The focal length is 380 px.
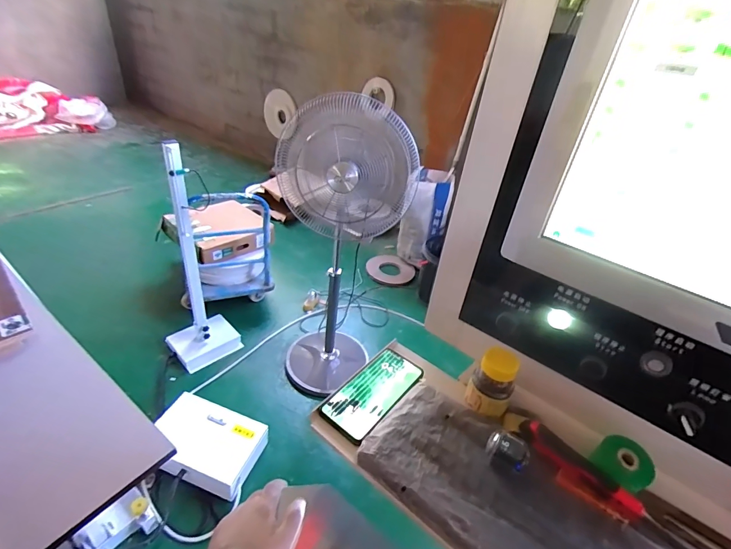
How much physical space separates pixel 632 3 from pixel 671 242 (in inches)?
9.12

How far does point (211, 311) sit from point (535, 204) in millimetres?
1927

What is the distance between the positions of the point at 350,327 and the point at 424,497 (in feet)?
5.950

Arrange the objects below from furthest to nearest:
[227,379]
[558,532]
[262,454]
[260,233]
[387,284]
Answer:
[387,284]
[260,233]
[227,379]
[262,454]
[558,532]

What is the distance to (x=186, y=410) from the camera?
156.6 centimetres

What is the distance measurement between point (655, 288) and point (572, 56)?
0.859 feet

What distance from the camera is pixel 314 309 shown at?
226.6cm

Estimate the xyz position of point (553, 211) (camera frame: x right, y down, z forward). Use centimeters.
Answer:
(22.3, -7.5, 45.5)

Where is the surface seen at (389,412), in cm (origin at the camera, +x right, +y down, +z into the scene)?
(3.4, 19.2, 53.6)

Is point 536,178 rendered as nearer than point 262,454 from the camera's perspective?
Yes

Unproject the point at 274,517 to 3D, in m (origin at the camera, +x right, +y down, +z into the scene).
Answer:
(-0.125, 0.332, 0.523)

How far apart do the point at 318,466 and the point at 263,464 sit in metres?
0.241

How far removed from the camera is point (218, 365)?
1880 millimetres

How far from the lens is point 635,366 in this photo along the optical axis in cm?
45.7

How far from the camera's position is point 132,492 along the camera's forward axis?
129.3cm

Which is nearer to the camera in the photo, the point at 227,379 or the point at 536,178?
the point at 536,178

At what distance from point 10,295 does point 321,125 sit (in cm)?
89.3

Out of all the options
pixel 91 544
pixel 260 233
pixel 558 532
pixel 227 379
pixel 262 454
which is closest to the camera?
pixel 558 532

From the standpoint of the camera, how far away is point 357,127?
1.242m

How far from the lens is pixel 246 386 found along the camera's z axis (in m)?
1.825

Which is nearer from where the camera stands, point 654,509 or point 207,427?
point 654,509

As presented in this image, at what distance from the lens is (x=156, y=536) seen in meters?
1.342

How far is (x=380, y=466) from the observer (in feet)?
1.513
